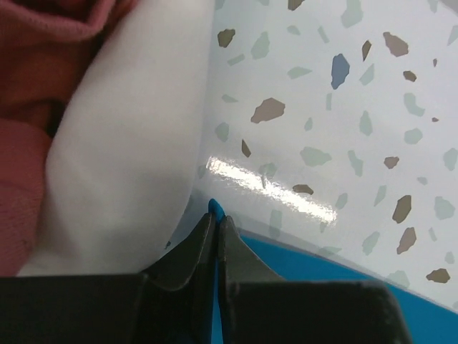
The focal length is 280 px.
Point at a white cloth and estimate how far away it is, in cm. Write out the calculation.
Pixel: (123, 155)
Edge pixels: (61, 124), (196, 157)
Span in pixels = sqrt((196 - 61)^2 + (157 - 124)^2) = 139 px
Actual span: about 3.6 cm
Depth = focal length * actual span / span in pixels = 280 * 3.6 / 139 = 7.3 cm
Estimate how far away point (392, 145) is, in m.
0.185
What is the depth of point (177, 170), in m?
0.073
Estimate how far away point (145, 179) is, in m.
0.071
